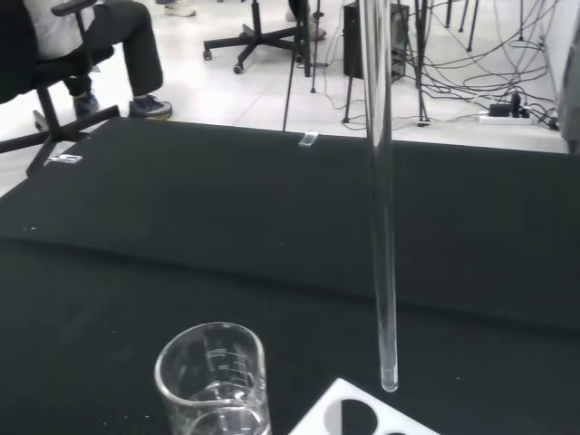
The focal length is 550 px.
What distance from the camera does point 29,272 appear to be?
588 mm

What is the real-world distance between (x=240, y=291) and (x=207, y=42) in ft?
10.004

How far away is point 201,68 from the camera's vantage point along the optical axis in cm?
319.3

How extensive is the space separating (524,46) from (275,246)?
10.063 ft

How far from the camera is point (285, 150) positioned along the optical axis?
786 millimetres

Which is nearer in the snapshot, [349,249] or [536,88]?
[349,249]

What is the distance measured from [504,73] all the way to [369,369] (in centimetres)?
278.4

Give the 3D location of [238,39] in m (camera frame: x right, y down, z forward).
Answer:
(-0.319, -1.064, 3.300)

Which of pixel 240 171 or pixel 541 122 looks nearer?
pixel 240 171

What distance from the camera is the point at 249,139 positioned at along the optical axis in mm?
822

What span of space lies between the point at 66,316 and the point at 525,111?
2389 millimetres

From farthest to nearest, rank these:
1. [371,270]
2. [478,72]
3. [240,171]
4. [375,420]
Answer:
[478,72] > [240,171] > [371,270] > [375,420]

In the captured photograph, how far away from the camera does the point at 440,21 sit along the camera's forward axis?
3627mm

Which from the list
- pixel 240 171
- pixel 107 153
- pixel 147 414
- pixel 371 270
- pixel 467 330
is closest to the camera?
pixel 147 414

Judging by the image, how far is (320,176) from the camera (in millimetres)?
720

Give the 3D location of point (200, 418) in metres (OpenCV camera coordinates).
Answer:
(-0.055, 0.121, 0.336)

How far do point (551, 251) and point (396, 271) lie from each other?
0.530 feet

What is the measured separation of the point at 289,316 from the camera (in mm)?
510

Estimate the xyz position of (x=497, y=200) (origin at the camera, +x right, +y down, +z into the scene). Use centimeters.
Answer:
(23.9, -2.1, 65.0)

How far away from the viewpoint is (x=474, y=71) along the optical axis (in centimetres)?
295.6

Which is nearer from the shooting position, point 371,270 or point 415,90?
point 371,270

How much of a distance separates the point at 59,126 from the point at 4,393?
2.085 meters

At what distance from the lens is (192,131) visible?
0.854 meters
